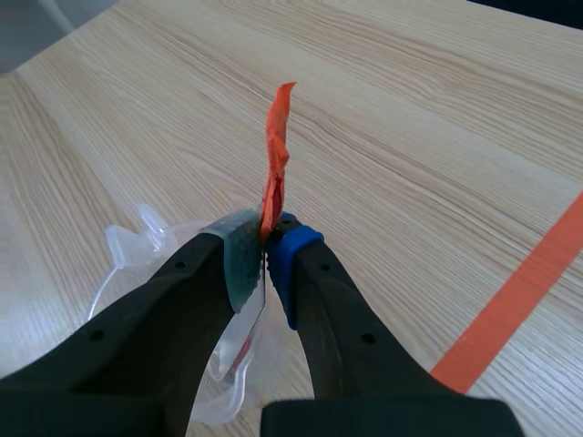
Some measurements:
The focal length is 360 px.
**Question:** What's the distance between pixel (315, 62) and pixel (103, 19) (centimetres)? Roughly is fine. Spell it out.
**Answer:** Thirty-nine centimetres.

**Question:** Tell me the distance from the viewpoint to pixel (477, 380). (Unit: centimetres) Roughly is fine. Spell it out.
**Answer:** Twenty centimetres.

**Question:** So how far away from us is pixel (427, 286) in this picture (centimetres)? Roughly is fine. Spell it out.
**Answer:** Twenty-three centimetres.

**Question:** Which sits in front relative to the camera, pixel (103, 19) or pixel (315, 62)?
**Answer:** Pixel (315, 62).

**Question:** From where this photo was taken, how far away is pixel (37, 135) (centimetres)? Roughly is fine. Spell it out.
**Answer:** Forty-two centimetres.

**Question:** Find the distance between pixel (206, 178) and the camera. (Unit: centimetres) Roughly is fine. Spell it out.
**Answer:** Thirty-two centimetres.

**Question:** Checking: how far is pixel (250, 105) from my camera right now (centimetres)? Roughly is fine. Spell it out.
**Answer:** Thirty-six centimetres.

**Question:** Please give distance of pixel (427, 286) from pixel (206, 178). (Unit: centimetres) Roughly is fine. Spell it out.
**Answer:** Twenty-one centimetres.

